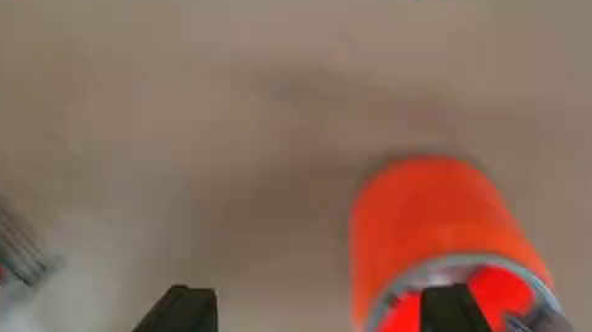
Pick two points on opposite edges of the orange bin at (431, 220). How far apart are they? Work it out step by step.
True size ≈ 18.0 cm
Edge pixels: (355, 326), (506, 208)
Apparent size = √((506 - 355)² + (326 - 208)²) = 192 px
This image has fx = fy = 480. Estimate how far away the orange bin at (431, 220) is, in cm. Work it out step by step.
Distance from the camera = focal length · true size / apparent size = 480 · 18.0 / 192 = 45.0 cm
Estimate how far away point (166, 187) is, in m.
0.567
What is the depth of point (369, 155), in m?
0.553
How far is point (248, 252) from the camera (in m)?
0.595
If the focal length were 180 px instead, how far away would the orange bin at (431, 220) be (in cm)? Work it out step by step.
Distance from the camera = focal length · true size / apparent size = 180 · 18.0 / 192 = 16.9 cm
